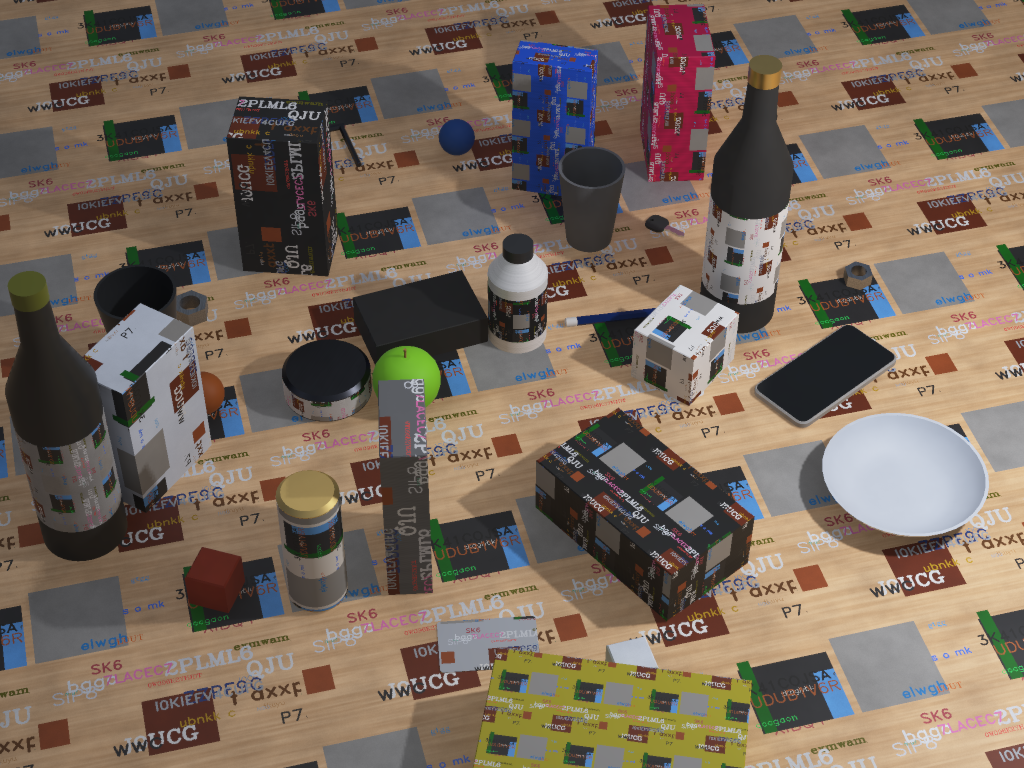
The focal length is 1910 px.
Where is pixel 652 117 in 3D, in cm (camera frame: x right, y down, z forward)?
(14.9, -28.2, 202.7)

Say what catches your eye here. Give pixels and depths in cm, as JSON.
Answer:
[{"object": "bottle", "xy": [749, 205], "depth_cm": 180.0}]

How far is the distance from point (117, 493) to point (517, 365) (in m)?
0.419

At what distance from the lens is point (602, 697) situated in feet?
5.045

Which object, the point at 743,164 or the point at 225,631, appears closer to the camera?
the point at 225,631

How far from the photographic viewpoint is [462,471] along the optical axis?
5.862 ft

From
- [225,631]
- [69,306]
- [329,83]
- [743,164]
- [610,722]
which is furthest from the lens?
[329,83]

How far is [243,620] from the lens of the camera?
1664 mm

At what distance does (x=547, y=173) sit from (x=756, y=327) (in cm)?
29.7

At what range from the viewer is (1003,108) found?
217.9 centimetres

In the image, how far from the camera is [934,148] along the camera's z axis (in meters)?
2.128

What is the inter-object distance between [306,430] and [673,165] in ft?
1.725

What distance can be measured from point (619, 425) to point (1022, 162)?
65.9cm

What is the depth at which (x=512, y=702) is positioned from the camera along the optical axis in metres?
1.534

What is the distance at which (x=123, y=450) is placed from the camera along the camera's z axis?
1.697m

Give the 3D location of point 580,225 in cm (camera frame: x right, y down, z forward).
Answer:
(7.1, -16.3, 197.4)

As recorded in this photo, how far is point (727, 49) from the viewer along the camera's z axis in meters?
2.257

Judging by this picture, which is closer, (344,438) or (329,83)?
(344,438)
